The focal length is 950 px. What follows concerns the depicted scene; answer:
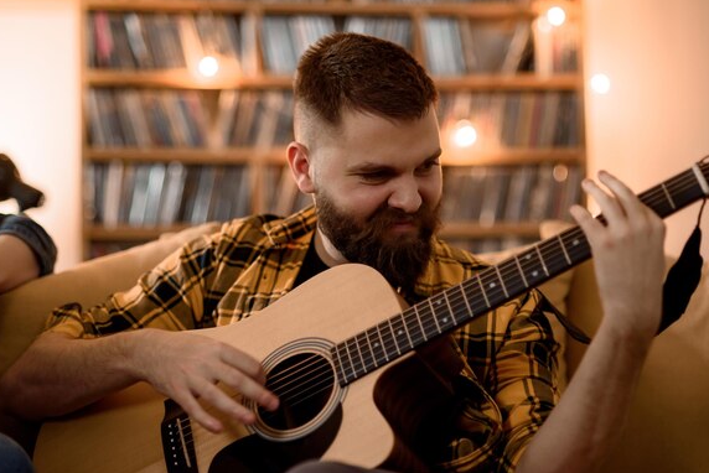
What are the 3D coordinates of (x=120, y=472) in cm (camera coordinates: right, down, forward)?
(-34, 35, 139)

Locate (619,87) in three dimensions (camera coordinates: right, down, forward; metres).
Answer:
(0.94, -0.53, 3.35)

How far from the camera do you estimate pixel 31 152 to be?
13.0 ft

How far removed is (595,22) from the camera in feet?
12.1

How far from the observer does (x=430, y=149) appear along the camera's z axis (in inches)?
55.3

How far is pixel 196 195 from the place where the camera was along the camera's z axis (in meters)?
3.76

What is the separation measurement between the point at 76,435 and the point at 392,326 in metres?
0.59

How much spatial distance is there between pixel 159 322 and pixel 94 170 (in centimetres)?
231

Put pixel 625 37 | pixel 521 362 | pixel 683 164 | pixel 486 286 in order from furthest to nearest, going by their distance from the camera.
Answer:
pixel 625 37
pixel 683 164
pixel 521 362
pixel 486 286

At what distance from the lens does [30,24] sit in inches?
157

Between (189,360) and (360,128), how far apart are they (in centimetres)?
43

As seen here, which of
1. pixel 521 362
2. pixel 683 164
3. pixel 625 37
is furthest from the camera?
pixel 625 37

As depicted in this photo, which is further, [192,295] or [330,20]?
[330,20]

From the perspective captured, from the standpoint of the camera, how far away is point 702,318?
1600 mm

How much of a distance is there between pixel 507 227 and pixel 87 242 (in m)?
1.67

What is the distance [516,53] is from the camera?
3.84m

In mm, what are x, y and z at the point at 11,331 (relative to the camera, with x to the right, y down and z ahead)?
(-599, 166, 1657)

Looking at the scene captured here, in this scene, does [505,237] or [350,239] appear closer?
[350,239]

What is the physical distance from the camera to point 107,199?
12.3ft

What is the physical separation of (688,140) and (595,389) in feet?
5.25

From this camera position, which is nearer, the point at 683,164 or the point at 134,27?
the point at 683,164

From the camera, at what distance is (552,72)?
3838 mm

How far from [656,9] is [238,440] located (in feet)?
7.15
